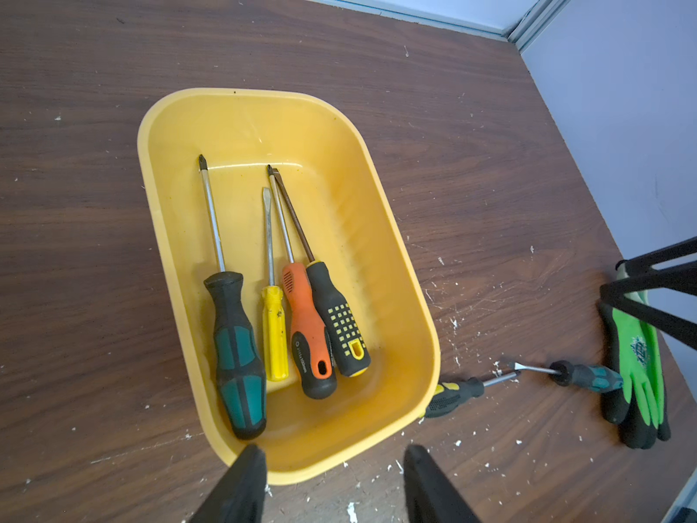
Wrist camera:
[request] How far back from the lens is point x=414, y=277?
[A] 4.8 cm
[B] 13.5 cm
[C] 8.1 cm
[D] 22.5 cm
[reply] D
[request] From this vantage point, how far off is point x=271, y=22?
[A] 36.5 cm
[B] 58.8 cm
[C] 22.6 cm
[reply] A
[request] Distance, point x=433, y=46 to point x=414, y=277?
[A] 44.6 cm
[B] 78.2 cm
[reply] A
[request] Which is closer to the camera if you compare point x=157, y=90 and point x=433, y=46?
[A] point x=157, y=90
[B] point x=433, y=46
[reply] A
